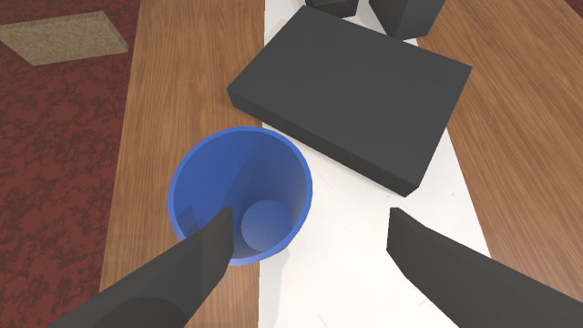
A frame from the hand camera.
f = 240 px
> Work out how far the box at (353,96) is from the camera's viewpoint. (Unit: metres) No need to be exact. Leave out the unit.
0.25
> How far does the camera sit from the cup at (245,185) (metres)? No need to be exact. Leave out the unit.
0.20
> Tell me the distance between the camera and point (82,283). (Unit: metres) No need to be exact. Leave out the unit.
0.90
> Quick one: point (52,210) nearer the lens than point (314,237)? Reply YES or NO.
NO
> Where along the depth axis is point (208,107), counting from the camera (metres)? No need to be exact. Leave out the unit.
0.29
> Please verify whether the lens is less than 0.1 metres from point (386,94). Reply YES or NO.
NO
> Where along the depth axis is point (335,128), counting from the camera (metres)? No need to be exact. Leave out the unit.
0.23
